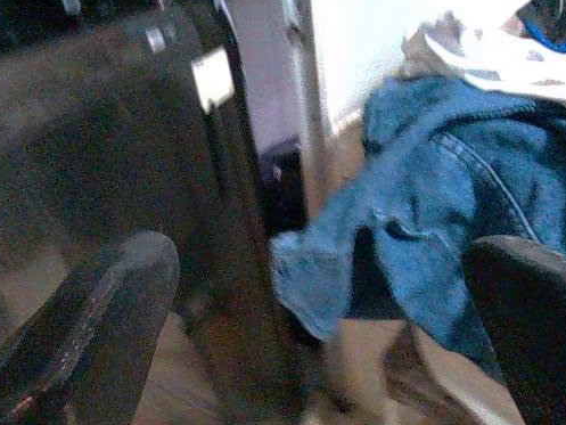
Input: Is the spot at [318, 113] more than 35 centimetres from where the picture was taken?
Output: yes
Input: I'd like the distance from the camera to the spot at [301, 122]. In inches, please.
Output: 25.9 inches or so.
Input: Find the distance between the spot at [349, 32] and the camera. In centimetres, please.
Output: About 55.0 centimetres from the camera.
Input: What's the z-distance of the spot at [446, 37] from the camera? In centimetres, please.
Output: The camera is 35.9 centimetres from the spot at [446, 37].
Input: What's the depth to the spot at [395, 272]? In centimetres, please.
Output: Looks like 34.3 centimetres.
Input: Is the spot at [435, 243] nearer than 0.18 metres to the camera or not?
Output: no
